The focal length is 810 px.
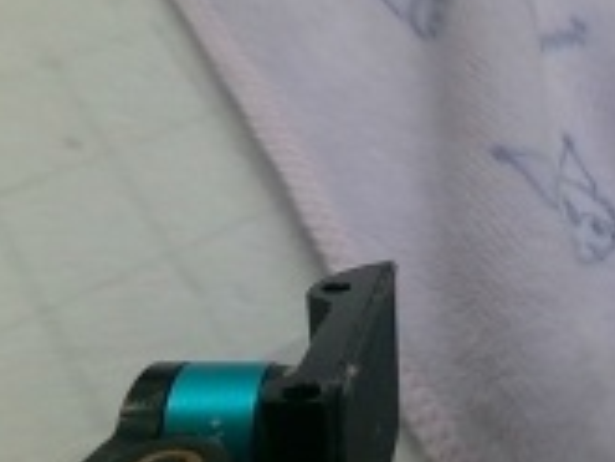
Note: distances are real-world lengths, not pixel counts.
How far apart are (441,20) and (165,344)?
0.088 meters

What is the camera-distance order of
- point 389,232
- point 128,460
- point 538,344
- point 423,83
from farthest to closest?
point 423,83
point 389,232
point 538,344
point 128,460

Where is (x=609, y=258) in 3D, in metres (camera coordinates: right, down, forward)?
(0.050, 0.004, 0.128)

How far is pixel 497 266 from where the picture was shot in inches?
4.76

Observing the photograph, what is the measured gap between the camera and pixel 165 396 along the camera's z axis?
0.262 feet

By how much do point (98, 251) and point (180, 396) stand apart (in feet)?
0.206

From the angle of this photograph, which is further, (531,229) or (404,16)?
(404,16)

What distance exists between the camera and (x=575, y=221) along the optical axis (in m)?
0.134

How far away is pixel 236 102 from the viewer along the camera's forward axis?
15.7 centimetres

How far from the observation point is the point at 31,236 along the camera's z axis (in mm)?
140

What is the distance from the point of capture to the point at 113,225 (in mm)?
141

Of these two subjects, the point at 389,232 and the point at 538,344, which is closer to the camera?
the point at 538,344

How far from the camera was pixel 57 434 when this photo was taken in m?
0.120

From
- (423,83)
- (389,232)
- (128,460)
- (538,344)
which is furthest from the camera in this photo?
(423,83)

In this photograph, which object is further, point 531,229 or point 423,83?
point 423,83

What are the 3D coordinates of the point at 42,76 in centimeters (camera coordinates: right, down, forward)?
(-4.5, -2.7, 16.0)

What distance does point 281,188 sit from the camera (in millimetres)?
146

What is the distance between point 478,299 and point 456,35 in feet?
0.226

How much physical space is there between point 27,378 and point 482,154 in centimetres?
8.0

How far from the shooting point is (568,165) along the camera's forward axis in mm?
144

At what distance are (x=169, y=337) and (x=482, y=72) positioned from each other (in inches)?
3.10

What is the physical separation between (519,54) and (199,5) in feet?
0.211

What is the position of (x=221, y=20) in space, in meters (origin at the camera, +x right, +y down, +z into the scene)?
(-0.015, -0.041, 0.170)
